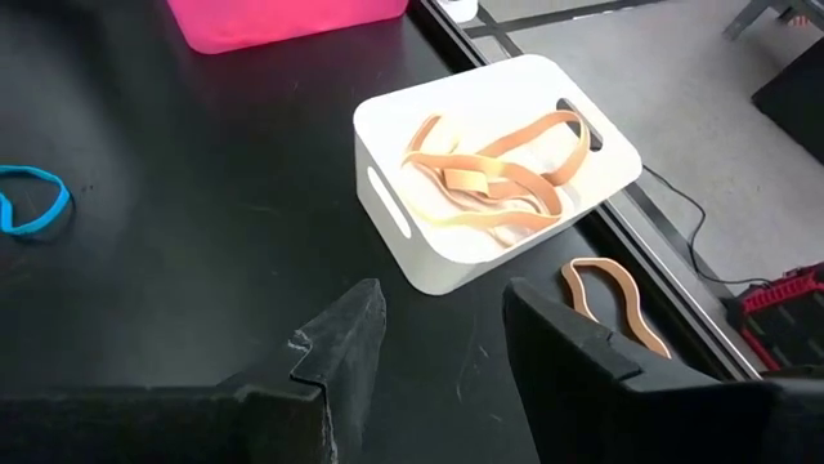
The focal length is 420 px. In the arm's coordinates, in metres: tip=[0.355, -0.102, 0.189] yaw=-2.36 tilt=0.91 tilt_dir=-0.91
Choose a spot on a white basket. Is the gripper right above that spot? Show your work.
White basket: pixel (496, 160)
Where the gripper would land: (377, 409)
Offset right in the picture ≈ 0.088 m
Offset up in the picture ≈ 0.194 m
Picture right, in the arm's axes = (cos(yaw), sin(yaw)) = (cos(-2.36), sin(-2.36)) = (-0.710, -0.704)
Picture up, in the arm's axes = (-sin(yaw), cos(yaw)) = (0.704, -0.710)
Move = offset right · picture right + offset up · picture up = 0.088 · (-0.710, -0.704) + 0.194 · (0.704, -0.710) = (0.074, -0.200) m
New position = tip + move = (0.355, -0.102) + (0.074, -0.200) = (0.429, -0.302) m
Distance to move = √(0.074² + (-0.200)²) = 0.213 m
Lined up (within 0.02 m)? 0.213 ≥ 0.02, so no
